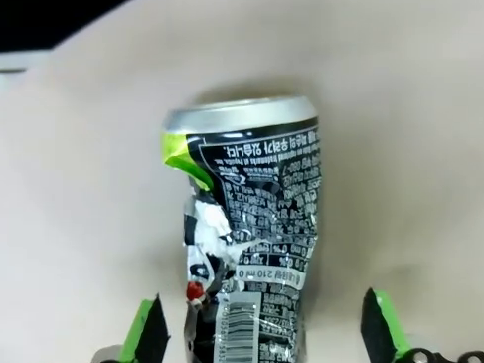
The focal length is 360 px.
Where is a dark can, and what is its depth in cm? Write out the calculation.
Location: (245, 252)
Opposite edges: (187, 257), (315, 245)
Size in the image = √((315 − 187)² + (257 − 245)²) = 129 px
Real size ≈ 4.4 cm
Distance = focal length × real size ÷ size in the image = 360 × 4.4 ÷ 129 = 12.3 cm
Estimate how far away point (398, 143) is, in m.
0.131
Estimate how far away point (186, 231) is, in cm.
12.8
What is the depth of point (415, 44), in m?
0.117
